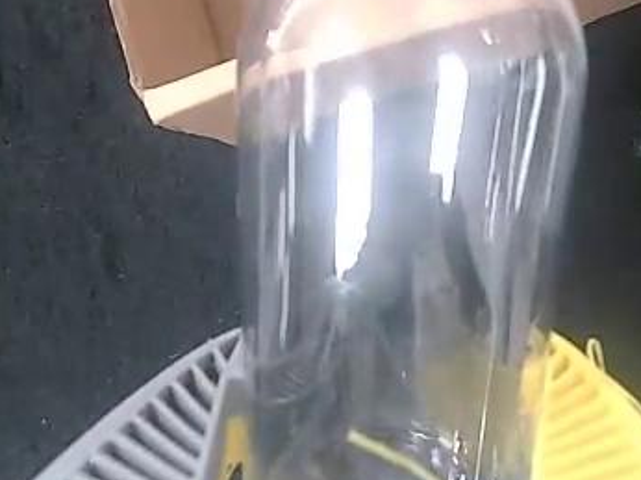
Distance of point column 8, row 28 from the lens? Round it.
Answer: 11 inches.
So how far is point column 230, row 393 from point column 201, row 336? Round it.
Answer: roughly 6 inches
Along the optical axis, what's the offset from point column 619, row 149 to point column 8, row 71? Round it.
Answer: The gap is 3 inches.
